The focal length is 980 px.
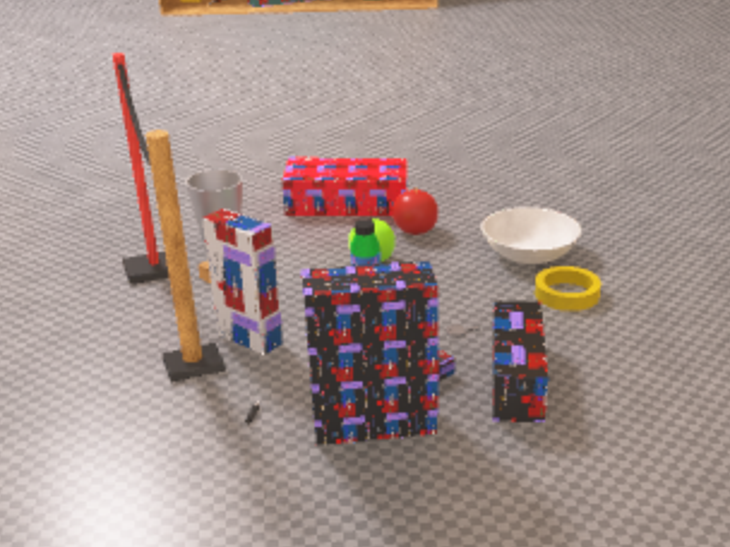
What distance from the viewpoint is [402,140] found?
83.66 inches

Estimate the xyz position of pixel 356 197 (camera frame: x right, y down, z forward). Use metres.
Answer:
(-0.013, -0.132, 1.772)

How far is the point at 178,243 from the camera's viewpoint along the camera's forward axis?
126.7 cm

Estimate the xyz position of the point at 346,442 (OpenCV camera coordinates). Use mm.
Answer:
(-22, 208, 1198)

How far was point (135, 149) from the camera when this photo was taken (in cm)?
152.0

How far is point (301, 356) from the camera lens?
54.29 inches

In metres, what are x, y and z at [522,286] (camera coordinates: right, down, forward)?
(0.248, 0.020, 1.539)

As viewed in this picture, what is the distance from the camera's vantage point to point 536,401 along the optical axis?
1.205 meters

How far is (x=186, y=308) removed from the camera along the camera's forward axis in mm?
1308

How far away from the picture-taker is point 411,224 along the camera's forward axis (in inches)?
65.99

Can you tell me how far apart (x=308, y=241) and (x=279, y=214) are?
124 mm

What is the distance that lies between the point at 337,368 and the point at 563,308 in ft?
1.522

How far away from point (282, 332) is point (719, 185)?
96.6 centimetres

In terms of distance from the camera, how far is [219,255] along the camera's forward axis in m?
1.358

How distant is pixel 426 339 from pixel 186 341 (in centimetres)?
36.2

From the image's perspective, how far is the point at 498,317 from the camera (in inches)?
51.91
